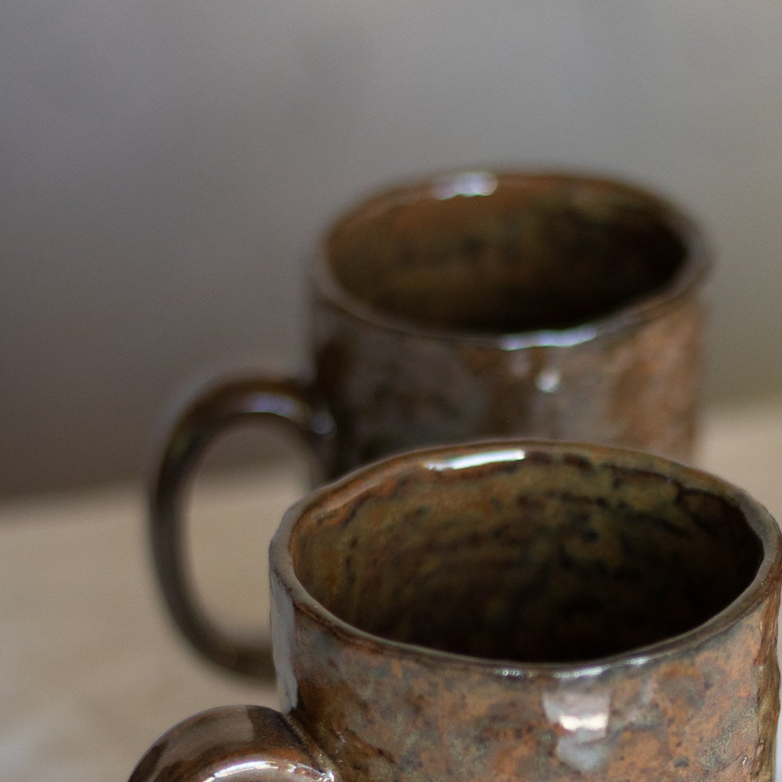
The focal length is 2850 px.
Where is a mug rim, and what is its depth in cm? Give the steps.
Position in the image: (516, 453)
Edges: (270, 552), (780, 562)
Apparent size = sqrt((780 - 270)^2 + (562 - 552)^2) = 510 px
Real size ≈ 7.8 cm
Distance = focal length * real size / apparent size = 2850 * 7.8 / 510 = 43.6 cm
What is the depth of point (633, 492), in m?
0.466
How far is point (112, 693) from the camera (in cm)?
63.0
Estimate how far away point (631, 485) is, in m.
0.465
